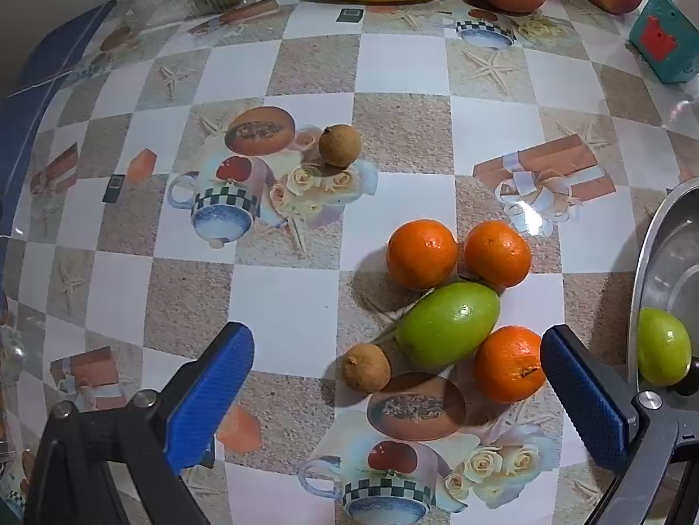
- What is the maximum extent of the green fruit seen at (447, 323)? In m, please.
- I'd guess 0.053 metres.
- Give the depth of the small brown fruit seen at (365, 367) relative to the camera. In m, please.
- Around 0.155 metres.
